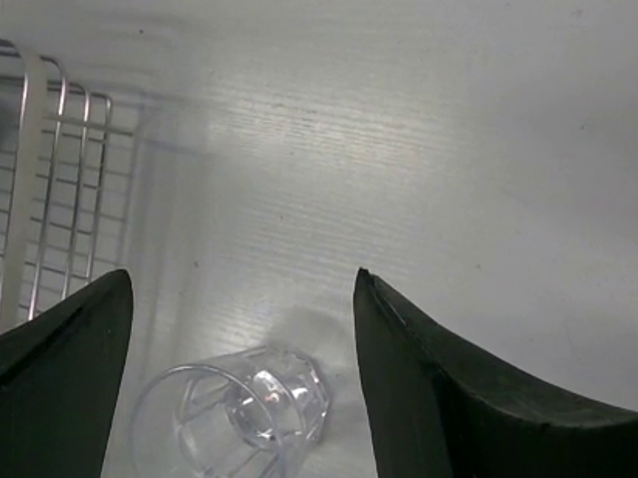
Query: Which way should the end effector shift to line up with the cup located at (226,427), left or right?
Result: left
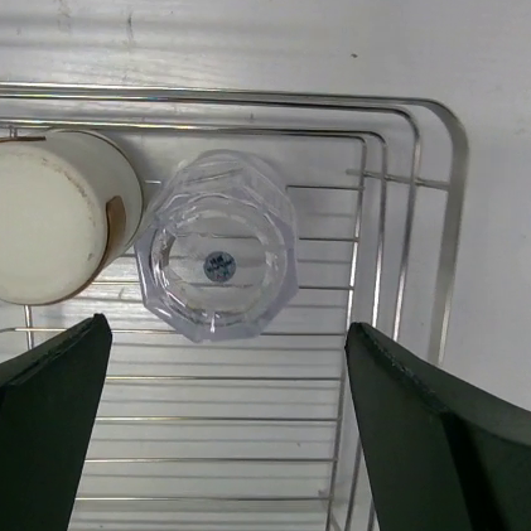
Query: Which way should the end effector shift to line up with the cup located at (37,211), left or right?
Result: left
